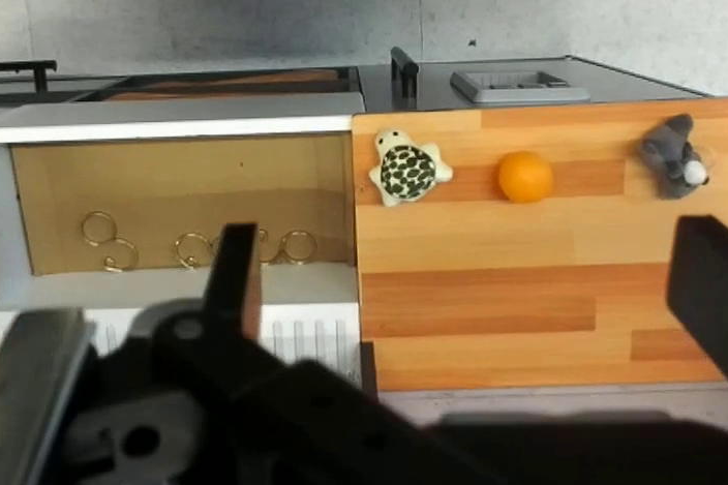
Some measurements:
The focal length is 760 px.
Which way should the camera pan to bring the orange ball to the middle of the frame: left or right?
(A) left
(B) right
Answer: B
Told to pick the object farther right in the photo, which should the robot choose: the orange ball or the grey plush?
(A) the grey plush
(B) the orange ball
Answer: A
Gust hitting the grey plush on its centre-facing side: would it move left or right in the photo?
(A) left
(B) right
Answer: B
